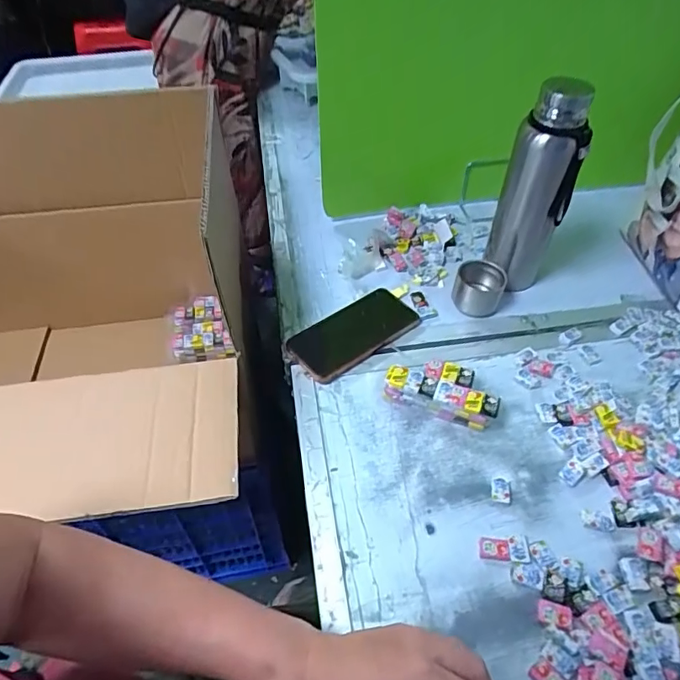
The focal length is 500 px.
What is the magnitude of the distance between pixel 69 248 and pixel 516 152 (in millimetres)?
700

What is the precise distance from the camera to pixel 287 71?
96.4cm

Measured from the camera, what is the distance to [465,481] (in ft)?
1.70

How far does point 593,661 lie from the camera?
404mm

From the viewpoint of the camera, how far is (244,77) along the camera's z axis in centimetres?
100.3

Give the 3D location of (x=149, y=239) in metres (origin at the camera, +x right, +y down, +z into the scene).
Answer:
(-0.320, -0.168, 0.841)

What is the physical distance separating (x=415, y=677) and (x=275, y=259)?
0.55 meters

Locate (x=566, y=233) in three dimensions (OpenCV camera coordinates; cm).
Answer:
(35.0, -16.6, 77.7)

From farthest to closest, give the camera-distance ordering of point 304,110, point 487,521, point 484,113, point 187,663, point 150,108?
point 304,110 → point 484,113 → point 150,108 → point 487,521 → point 187,663

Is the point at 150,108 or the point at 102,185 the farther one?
the point at 102,185

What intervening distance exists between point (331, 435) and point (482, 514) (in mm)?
173

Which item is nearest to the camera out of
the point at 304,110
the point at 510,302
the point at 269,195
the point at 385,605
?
the point at 385,605

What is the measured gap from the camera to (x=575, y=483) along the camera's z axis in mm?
509

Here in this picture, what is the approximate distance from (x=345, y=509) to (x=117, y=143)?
1.771ft

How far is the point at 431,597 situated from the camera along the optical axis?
1.474ft

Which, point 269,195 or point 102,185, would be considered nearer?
point 102,185

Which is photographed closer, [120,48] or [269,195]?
[269,195]

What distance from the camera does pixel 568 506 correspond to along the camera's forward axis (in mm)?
497

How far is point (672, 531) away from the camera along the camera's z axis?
45.7cm

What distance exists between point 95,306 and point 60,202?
23.9cm

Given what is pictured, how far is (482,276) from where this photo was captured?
67.2 centimetres

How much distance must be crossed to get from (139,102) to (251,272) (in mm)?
952

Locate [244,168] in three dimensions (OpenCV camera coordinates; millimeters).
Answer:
(-205, -368, 1072)
